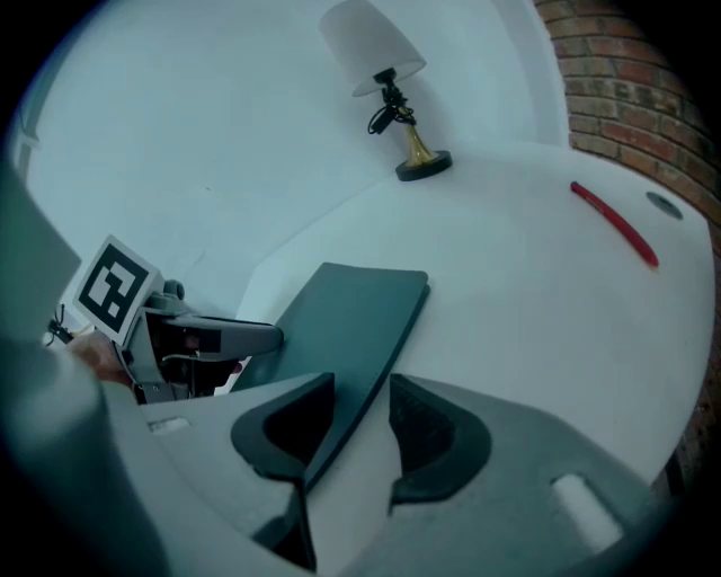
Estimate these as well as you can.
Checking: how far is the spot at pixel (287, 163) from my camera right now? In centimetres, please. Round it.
34cm
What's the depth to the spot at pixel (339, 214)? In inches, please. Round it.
15in
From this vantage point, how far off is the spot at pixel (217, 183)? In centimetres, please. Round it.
31cm
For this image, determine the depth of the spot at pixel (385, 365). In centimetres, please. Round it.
12cm
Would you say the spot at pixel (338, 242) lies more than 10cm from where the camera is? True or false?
true
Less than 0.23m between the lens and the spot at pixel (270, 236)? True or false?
false
